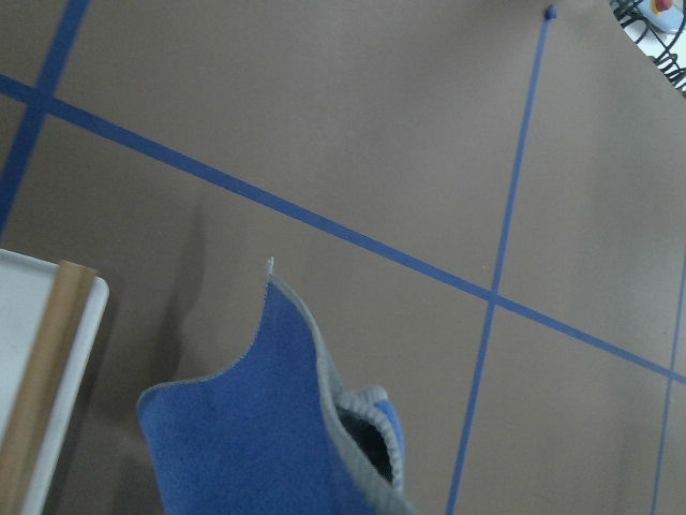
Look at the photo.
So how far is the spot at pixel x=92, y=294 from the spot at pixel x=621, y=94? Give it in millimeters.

roughly 623 mm

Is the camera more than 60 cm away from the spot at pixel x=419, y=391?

no

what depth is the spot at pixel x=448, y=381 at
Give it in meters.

It's 0.448 m away.

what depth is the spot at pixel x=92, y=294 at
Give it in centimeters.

Around 29.5 cm.

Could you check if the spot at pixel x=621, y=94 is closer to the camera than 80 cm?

yes

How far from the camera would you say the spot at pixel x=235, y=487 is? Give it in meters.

Estimated at 0.197 m.

